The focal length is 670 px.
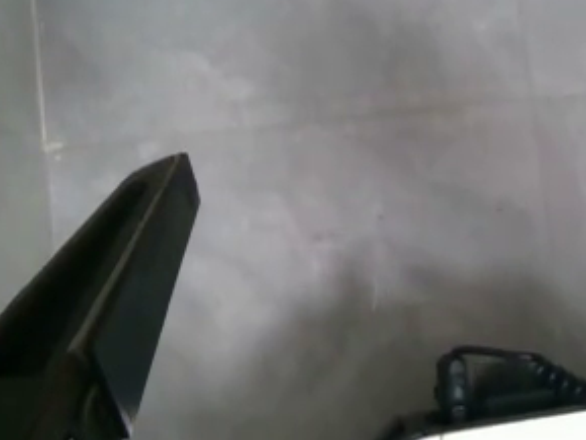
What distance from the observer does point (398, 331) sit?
0.725m

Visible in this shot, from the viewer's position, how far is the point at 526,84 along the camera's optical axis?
71.7 centimetres

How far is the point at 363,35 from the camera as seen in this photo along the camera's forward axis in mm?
737

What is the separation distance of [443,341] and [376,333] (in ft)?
0.243

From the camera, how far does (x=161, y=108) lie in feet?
2.507

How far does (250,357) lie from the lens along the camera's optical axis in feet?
2.448

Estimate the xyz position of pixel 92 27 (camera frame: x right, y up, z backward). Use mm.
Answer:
(-216, 212, -764)

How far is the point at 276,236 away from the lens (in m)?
0.740

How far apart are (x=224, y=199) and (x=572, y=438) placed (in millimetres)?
441

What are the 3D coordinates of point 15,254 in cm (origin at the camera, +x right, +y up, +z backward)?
(-27.3, -3.4, -71.2)

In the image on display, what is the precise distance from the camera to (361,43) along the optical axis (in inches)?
29.03

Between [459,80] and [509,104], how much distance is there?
6.4cm

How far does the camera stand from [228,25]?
754 mm

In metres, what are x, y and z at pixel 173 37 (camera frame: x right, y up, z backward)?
(-0.129, 0.203, -0.759)

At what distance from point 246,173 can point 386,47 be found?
0.692 ft

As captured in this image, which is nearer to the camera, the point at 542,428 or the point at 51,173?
the point at 542,428

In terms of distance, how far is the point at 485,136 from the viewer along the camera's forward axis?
0.722m

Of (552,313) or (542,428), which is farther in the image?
(552,313)

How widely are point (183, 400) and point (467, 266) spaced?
0.348 metres

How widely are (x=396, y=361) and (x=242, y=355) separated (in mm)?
169
